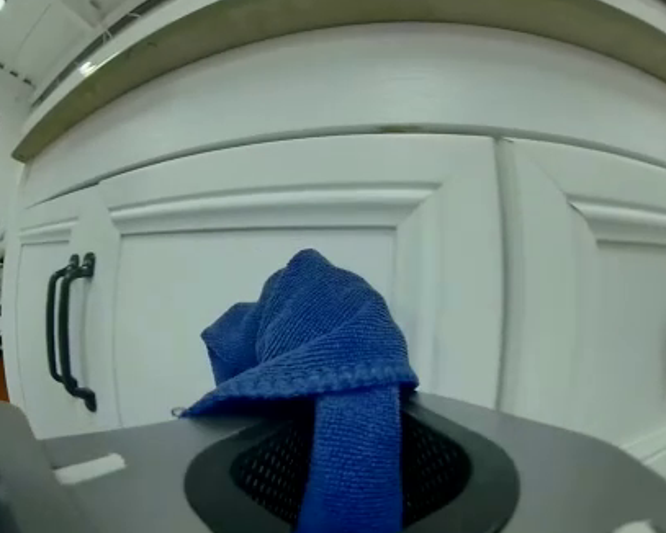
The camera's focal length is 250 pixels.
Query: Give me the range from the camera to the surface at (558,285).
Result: 8.5 cm, roughly.
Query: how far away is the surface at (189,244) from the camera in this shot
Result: Its depth is about 13.6 cm.
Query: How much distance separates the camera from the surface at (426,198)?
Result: 10.4 cm or so.
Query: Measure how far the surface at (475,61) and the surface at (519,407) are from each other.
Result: I get 18.5 cm.
